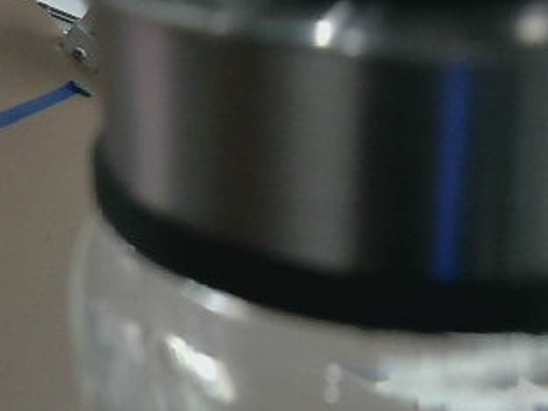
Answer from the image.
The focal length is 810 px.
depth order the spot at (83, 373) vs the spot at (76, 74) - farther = spot at (76, 74)
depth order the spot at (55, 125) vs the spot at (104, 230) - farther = spot at (55, 125)
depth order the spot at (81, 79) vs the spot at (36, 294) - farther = spot at (81, 79)
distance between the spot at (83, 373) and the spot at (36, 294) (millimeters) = 52
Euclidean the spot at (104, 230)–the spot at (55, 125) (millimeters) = 150
